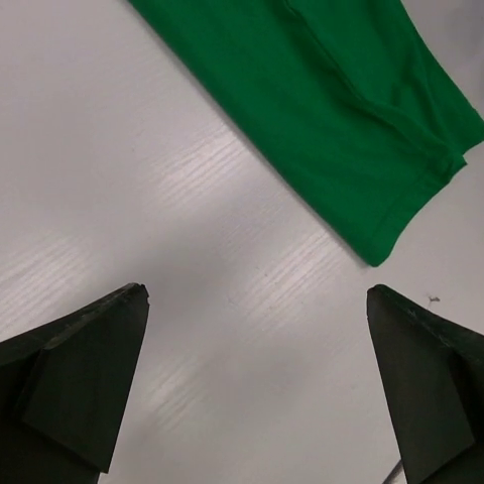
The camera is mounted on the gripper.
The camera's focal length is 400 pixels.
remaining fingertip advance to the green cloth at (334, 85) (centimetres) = 20.9
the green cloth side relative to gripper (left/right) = right
